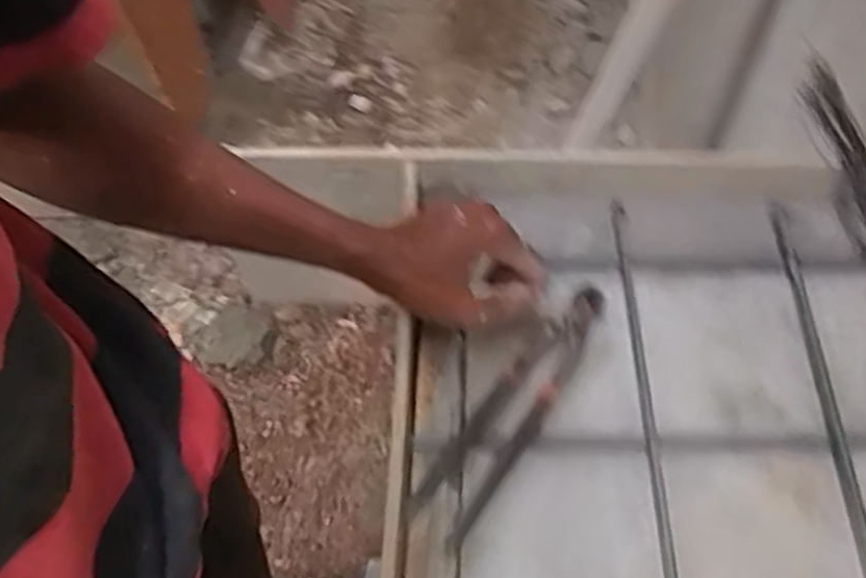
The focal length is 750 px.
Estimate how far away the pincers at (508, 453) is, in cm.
54.1
